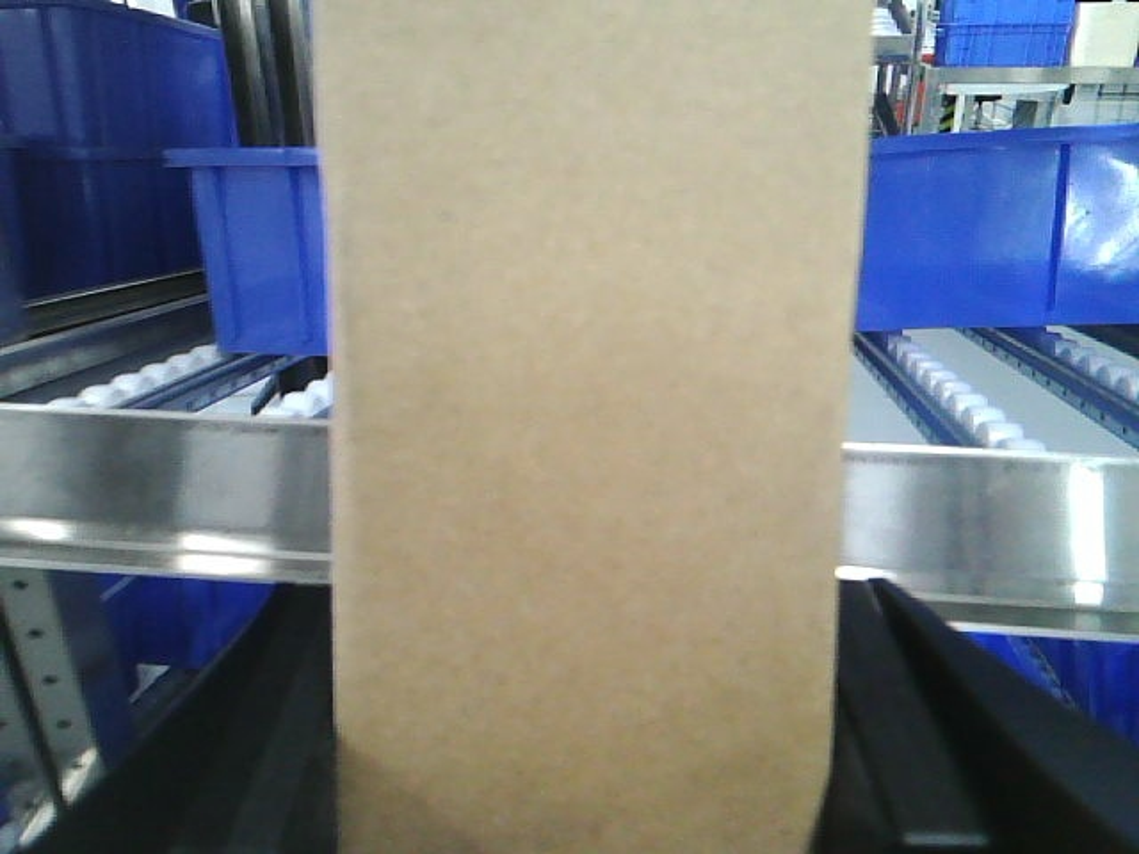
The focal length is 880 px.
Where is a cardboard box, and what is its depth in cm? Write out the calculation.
Pixel: (588, 410)
Edges: (331, 427), (842, 427)
Size in pixels = 842 - 331 = 511 px
Real size: about 4.6 cm
Depth = focal length * real size / size in pixels = 880 * 4.6 / 511 = 7.9 cm
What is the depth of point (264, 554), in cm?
49.1
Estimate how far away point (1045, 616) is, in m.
0.462
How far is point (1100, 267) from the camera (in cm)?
79.1
